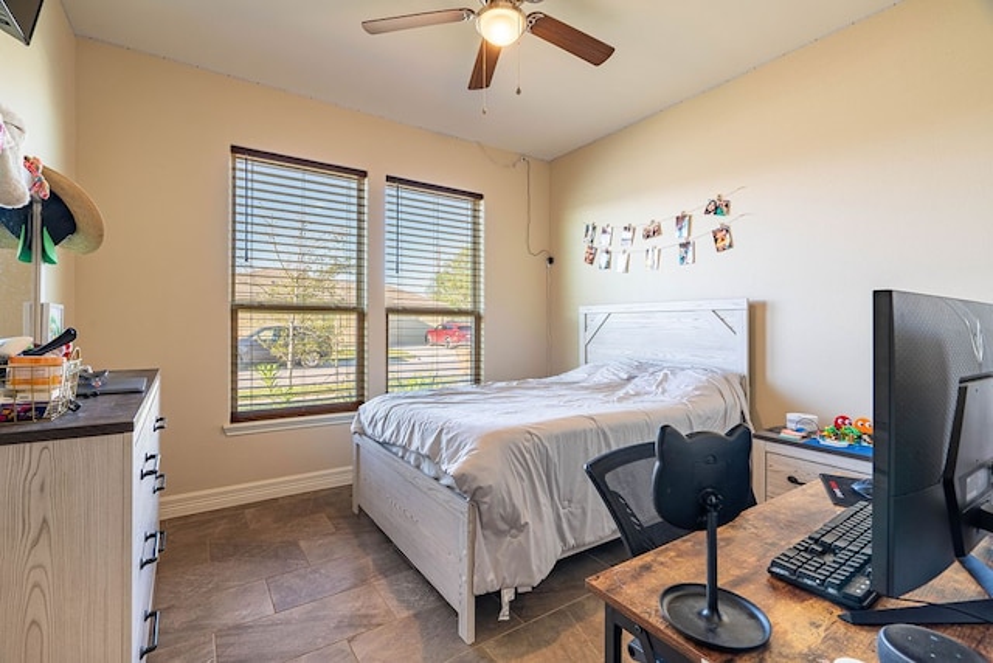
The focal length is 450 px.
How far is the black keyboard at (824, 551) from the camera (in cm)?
80.4
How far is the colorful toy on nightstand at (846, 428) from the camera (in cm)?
230.3
